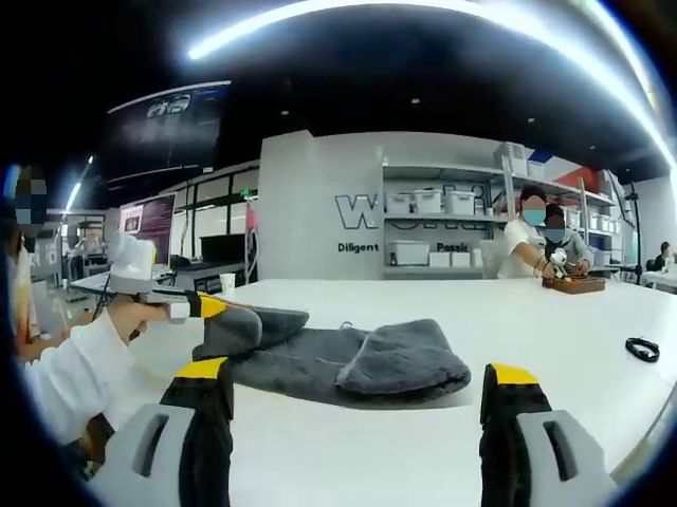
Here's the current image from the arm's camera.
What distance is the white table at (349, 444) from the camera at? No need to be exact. Around 0.17 m.
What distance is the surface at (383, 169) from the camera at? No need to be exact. Around 2.31 m.
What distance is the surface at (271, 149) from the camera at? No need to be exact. Around 2.81 m.
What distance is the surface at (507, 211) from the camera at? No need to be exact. Around 2.40 m.
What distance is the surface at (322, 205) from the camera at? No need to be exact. Around 2.94 m.
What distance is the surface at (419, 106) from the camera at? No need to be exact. Around 2.17 m.
